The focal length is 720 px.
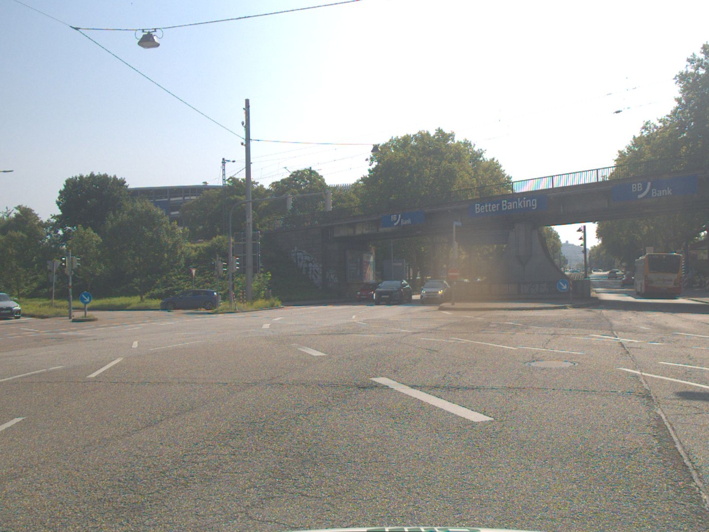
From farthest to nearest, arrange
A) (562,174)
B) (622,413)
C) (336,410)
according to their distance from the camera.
(562,174) > (336,410) > (622,413)

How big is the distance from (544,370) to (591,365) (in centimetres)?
88

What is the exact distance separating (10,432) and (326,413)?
124 inches

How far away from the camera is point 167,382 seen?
10130 millimetres

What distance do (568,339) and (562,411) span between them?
8.61m

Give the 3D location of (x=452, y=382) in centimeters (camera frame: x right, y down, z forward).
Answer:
(126, 143, 920)

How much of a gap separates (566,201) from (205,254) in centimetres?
3775

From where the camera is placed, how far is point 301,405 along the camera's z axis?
26.1 feet

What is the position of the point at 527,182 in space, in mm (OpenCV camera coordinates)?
(11059, -5080, 45342)

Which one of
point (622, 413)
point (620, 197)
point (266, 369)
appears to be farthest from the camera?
point (620, 197)

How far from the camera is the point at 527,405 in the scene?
750 cm

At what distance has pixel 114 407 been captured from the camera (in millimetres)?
8371

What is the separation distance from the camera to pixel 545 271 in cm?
4588

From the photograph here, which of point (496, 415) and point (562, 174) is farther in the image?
point (562, 174)

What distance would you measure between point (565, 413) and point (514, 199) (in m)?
39.9

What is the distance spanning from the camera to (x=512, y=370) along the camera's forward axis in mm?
10241

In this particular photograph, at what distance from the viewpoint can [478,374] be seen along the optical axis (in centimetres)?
964

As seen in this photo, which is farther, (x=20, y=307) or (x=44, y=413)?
(x=20, y=307)

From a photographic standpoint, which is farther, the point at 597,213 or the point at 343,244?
the point at 343,244

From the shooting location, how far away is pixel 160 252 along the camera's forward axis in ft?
201

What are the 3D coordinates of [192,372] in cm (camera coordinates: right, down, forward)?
(-248, 155, 1110)

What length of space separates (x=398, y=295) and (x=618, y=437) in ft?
137

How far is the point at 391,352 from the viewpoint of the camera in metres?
12.8
